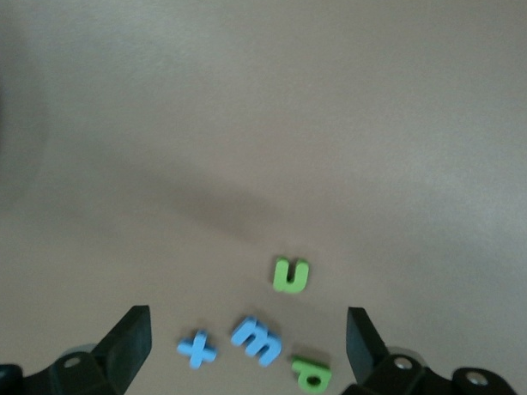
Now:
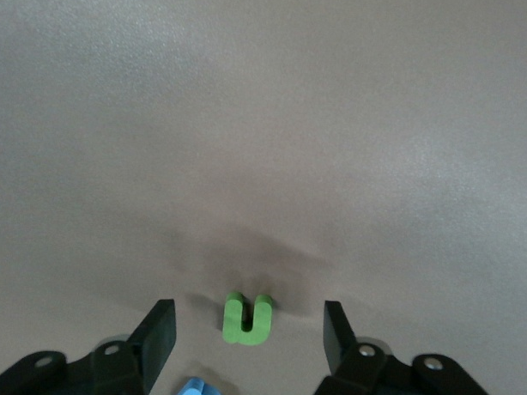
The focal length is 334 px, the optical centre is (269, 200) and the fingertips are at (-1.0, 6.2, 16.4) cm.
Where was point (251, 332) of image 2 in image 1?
[292, 284]
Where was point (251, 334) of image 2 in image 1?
[293, 286]
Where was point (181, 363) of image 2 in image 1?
[241, 305]
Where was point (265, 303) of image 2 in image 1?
[304, 264]
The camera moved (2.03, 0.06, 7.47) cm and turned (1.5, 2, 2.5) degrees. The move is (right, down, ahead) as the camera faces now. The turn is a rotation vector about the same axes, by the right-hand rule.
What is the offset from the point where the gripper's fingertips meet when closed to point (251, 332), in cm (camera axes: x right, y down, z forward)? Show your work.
Match in image 1: (292, 284)
Lens distortion: small
With the camera's turn undone = (292, 284) rotated by (-1.5, -2, -2.5) degrees = (284, 292)
Disparity in y = 292 - 332 = -40 px
Pixels from centre = 292 - 200 = 92 px
Depth = (focal length * move down - pixels from centre * move ahead) / disparity = (334 * 0.06 - 92 * 7.47) / (-40) = (20.04 - 687.24) / (-40) = -667.2 / (-40) = 16.7 cm
Right of the camera = (x - centre x) * depth / focal length = (251 - 269) * 16.7 / 334 = -0.9 cm
Down from the camera = (y - centre y) * depth / focal length = (332 - 200) * 16.7 / 334 = 6.6 cm
Offset = (right, down, depth) - fingertips = (-0.9, 6.6, 16.7) - (-1.0, 6.2, 16.4) = (0.1, 0.4, 0.3) cm
Would closing now pinch that exact spot? yes
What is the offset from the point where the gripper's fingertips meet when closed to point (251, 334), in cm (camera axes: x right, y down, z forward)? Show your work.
Match in image 1: (293, 286)
Lens distortion: small
With the camera's turn undone = (293, 286) rotated by (-1.5, -2, -2.5) degrees = (285, 294)
Disparity in y = 294 - 334 = -40 px
Pixels from centre = 294 - 200 = 94 px
Depth = (focal length * move down - pixels from centre * move ahead) / disparity = (334 * 0.06 - 94 * 7.47) / (-40) = (20.04 - 702.18) / (-40) = -682.14 / (-40) = 17.1 cm
Right of the camera = (x - centre x) * depth / focal length = (251 - 269) * 17.1 / 334 = -0.9 cm
Down from the camera = (y - centre y) * depth / focal length = (334 - 200) * 17.1 / 334 = 6.9 cm
Offset = (right, down, depth) - fingertips = (-0.9, 6.9, 17.1) - (-1.0, 6.2, 16.4) = (0.1, 0.7, 0.7) cm
Would closing now pinch that exact spot? maybe
